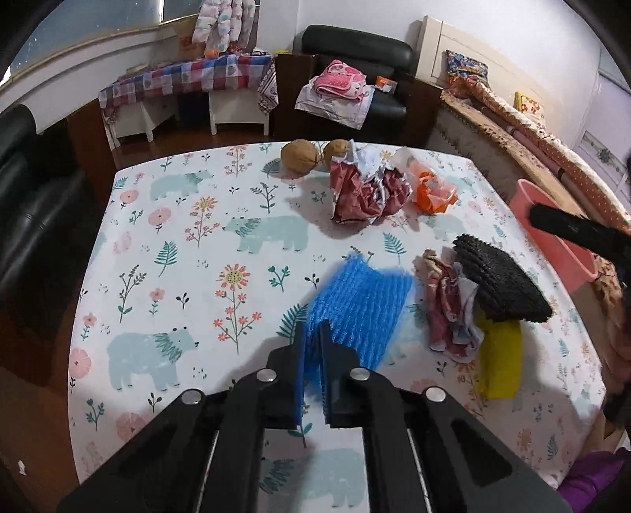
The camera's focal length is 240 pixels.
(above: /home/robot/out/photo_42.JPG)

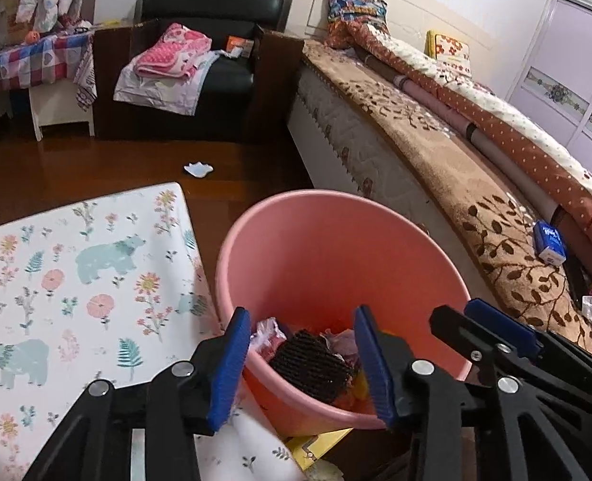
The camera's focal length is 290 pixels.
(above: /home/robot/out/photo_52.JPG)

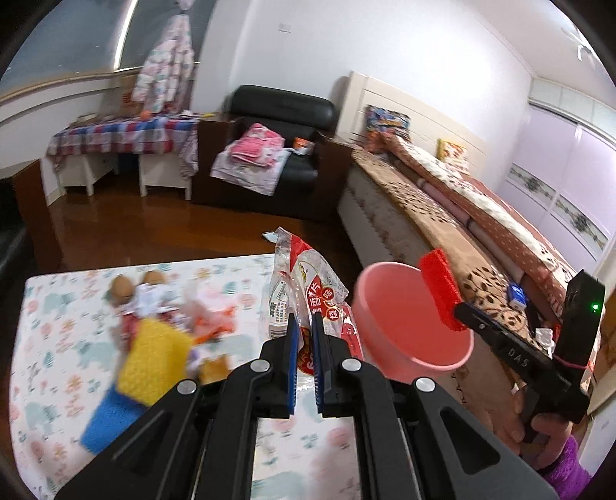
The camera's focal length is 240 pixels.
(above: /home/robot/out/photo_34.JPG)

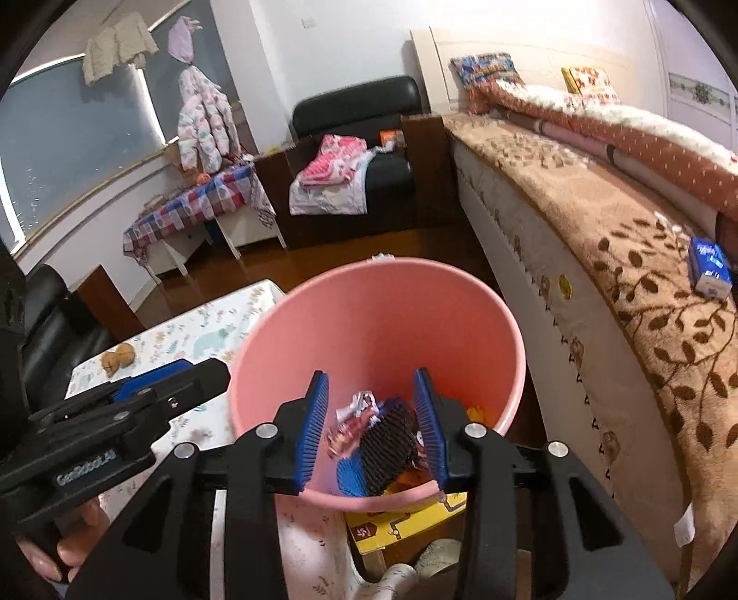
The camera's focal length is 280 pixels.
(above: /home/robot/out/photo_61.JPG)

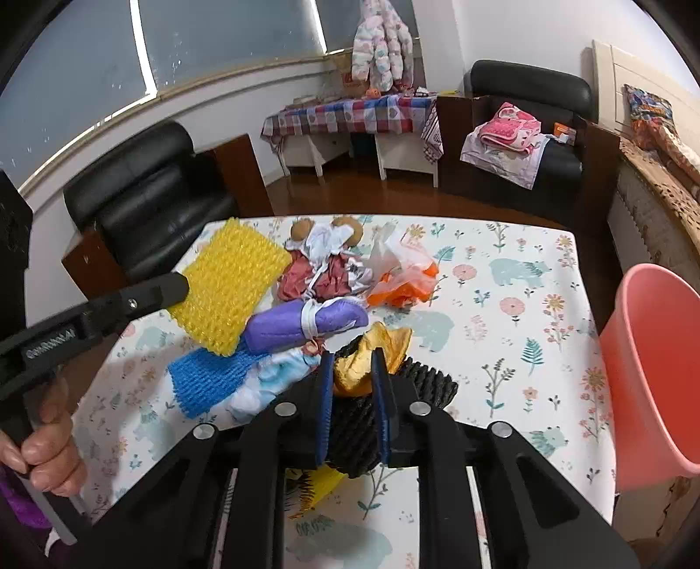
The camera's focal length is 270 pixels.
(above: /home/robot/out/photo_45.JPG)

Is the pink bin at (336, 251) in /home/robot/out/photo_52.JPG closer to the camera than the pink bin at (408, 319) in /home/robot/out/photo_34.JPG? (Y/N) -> Y.
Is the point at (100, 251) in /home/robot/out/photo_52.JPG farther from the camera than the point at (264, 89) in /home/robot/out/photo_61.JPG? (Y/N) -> N.
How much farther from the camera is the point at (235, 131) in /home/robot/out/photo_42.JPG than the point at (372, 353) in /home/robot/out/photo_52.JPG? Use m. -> 1.262 meters.
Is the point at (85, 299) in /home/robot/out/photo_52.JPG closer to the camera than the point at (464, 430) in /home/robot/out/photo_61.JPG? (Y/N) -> N.
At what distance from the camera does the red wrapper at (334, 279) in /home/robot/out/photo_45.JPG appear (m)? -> 0.222 meters.
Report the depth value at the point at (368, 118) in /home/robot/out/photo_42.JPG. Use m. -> 1.111 meters.
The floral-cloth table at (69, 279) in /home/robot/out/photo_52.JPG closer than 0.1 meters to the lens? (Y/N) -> N.
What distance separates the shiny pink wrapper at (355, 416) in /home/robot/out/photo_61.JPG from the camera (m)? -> 0.313 meters.
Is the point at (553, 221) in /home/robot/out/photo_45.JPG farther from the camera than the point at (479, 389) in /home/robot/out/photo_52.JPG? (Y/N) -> Y.
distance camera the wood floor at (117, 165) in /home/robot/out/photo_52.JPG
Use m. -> 1.033 meters.
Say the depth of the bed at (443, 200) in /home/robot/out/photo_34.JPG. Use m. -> 0.931 meters.
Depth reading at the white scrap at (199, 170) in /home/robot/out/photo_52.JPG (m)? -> 1.113 meters.
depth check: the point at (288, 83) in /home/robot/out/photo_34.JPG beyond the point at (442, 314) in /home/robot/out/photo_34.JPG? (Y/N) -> Y.
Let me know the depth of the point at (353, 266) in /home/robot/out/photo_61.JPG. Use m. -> 0.281 meters.
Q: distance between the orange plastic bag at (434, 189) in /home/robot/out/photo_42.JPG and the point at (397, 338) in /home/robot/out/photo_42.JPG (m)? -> 0.148 meters.
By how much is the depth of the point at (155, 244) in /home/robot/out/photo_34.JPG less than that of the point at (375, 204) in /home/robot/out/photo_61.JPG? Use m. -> 0.228 meters.
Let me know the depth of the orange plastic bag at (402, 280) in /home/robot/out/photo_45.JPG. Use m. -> 0.197 meters.
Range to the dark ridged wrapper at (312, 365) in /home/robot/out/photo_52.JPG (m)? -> 0.314 meters.
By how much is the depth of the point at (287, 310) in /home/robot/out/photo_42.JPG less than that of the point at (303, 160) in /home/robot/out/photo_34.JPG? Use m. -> 1.225 meters.
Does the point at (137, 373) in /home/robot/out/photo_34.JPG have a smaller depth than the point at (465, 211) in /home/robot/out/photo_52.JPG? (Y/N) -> Y.
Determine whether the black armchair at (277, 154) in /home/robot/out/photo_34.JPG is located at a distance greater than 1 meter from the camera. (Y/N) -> Y.
